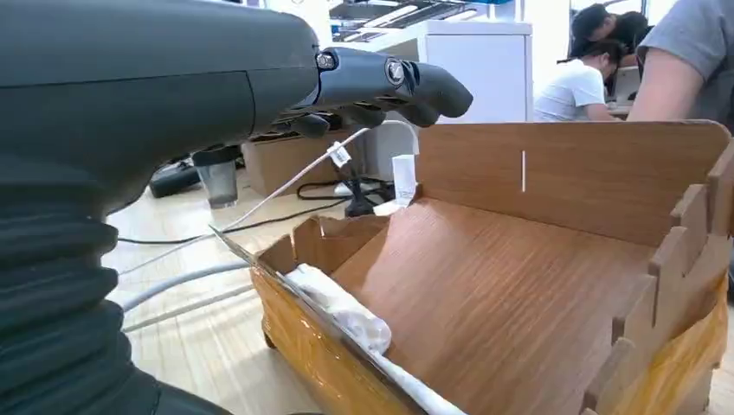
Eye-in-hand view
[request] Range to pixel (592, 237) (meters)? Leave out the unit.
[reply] 0.219
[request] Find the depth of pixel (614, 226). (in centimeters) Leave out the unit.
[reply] 21.1
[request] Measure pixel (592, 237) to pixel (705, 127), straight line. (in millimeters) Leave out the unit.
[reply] 77
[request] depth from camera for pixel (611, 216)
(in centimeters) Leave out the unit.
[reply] 21.1
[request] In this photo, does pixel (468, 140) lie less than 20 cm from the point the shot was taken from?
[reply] no
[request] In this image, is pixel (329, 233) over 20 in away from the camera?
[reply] no
